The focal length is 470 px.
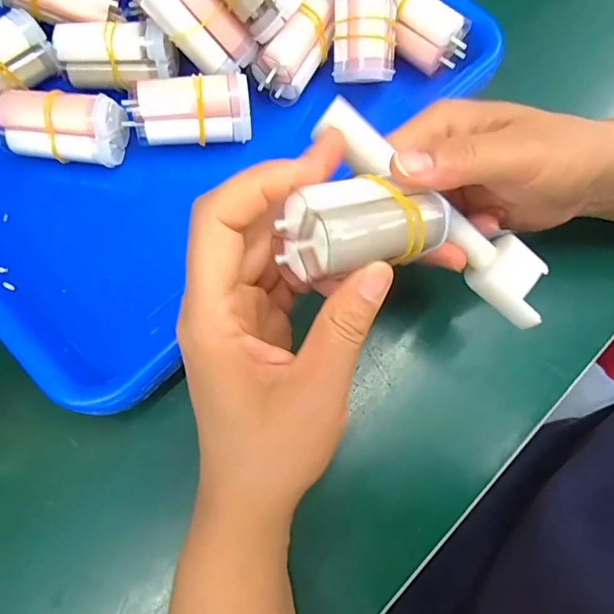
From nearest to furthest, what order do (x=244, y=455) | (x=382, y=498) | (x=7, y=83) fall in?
(x=244, y=455) → (x=382, y=498) → (x=7, y=83)

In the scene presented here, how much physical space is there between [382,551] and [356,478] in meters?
0.037

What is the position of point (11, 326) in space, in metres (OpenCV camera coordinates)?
(-0.145, 0.010, 0.230)

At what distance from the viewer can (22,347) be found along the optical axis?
22.3 cm

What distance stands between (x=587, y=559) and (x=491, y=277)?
0.428ft

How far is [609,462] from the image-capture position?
231mm

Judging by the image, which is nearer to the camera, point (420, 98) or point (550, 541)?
point (550, 541)

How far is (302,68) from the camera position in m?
0.295

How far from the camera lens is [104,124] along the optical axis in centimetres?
25.9

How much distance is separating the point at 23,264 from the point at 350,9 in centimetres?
23.1

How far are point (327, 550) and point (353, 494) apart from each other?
0.031 m

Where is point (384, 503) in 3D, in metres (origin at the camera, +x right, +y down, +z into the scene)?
(0.041, 0.105, 0.249)

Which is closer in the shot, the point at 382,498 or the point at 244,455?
the point at 244,455

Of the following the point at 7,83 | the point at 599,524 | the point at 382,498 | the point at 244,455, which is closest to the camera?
the point at 244,455

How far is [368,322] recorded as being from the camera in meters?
0.172

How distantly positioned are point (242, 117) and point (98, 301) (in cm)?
13.2

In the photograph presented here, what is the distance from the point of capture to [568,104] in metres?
0.497

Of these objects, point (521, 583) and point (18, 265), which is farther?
point (18, 265)

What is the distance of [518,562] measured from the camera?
0.236 meters

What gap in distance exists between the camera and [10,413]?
0.273m

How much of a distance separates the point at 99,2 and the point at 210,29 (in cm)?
7.5

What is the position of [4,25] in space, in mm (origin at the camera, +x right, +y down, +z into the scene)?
(-172, -159, 270)

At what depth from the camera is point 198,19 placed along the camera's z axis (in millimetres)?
265
